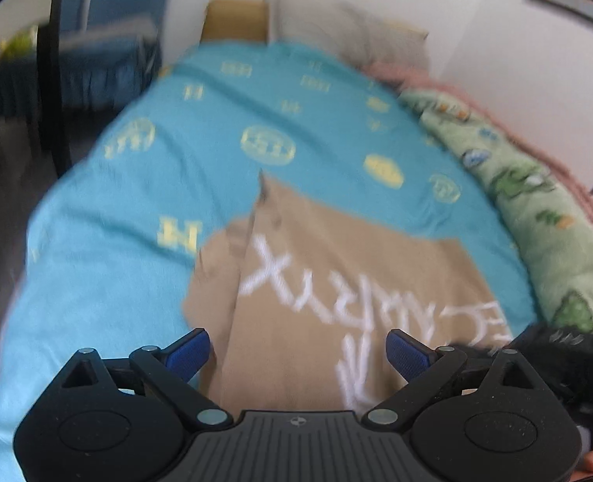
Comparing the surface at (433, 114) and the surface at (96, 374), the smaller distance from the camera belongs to the surface at (96, 374).
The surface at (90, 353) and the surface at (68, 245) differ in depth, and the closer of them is the surface at (90, 353).
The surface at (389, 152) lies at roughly 50 centimetres from the camera.
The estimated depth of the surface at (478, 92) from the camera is 93 centimetres.
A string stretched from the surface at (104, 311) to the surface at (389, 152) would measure 50 centimetres.
